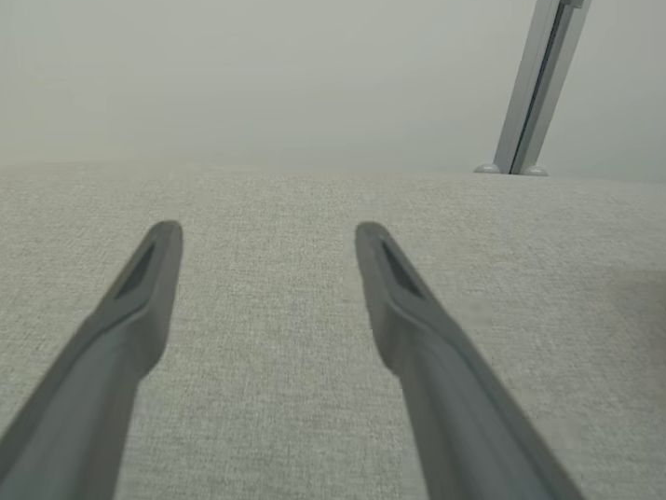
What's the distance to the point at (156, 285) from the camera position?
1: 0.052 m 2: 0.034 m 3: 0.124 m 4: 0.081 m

4

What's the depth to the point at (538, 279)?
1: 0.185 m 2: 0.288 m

2

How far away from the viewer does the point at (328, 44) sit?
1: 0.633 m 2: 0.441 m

1

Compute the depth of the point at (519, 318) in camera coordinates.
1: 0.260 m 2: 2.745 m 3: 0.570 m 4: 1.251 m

1

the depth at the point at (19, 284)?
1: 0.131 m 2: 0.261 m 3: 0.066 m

2

